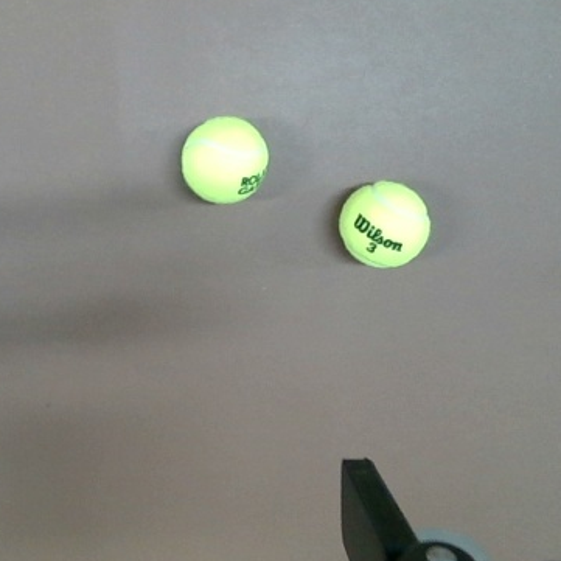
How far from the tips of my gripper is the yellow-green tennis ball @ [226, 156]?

about 30.9 centimetres

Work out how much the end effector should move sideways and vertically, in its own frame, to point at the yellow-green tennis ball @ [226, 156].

right 3.0 centimetres, up 9.8 centimetres

